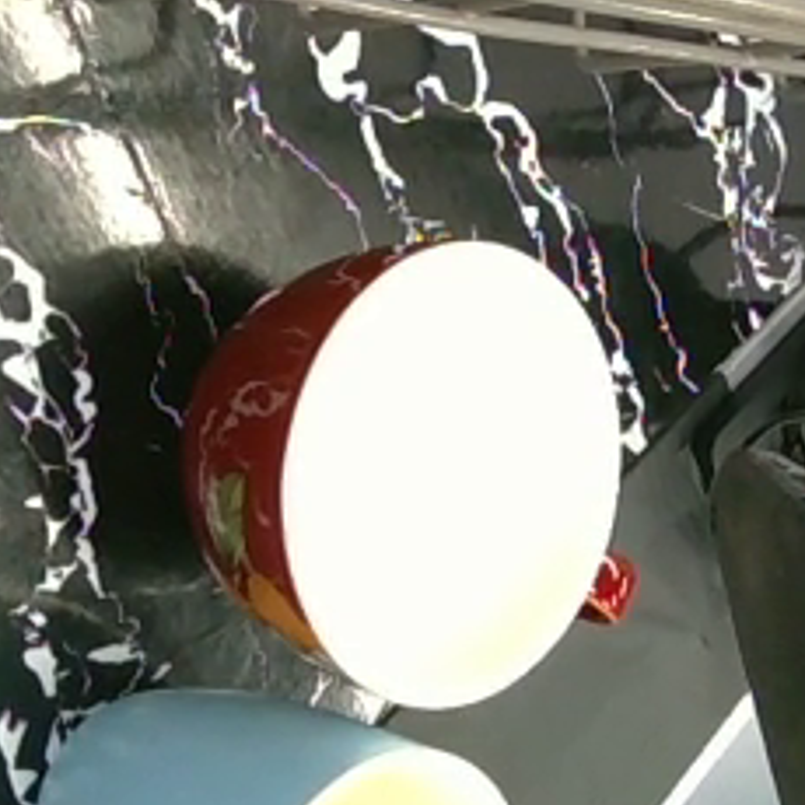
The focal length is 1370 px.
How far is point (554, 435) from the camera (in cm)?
34.6
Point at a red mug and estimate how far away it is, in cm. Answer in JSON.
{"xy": [414, 460], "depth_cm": 31.6}
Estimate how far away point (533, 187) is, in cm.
45.7
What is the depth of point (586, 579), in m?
0.356
